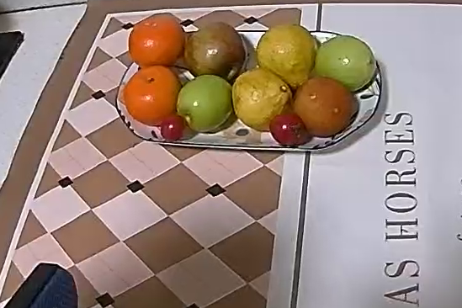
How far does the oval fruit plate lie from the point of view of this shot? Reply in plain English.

Its depth is about 515 mm.

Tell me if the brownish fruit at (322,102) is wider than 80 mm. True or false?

False.

